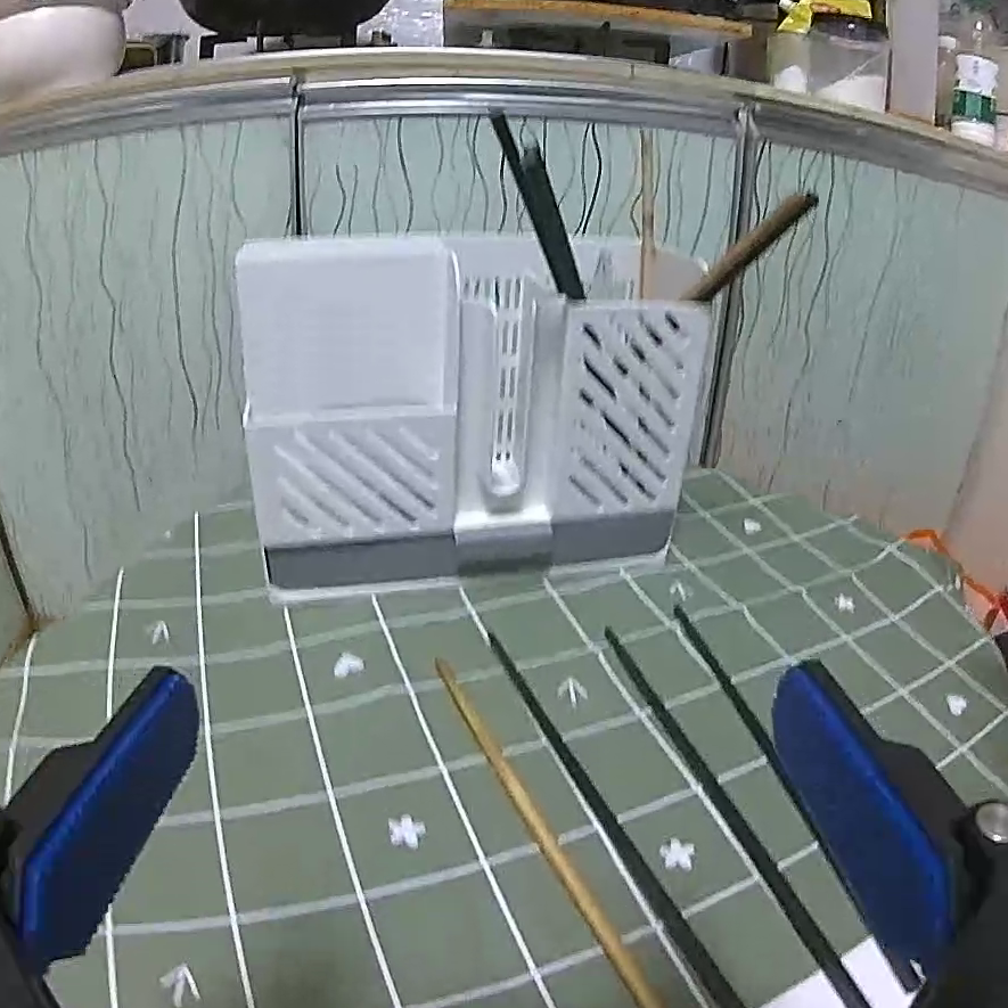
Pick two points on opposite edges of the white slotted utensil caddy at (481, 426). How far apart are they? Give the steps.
Physical size: about 18.4 cm
Endpoints: (469, 237), (490, 566)
Apparent size = sqrt((490 - 469)^2 + (566 - 237)^2) = 330 px
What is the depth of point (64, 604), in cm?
84.8
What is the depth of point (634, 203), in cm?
65.6
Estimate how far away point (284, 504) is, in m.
0.342
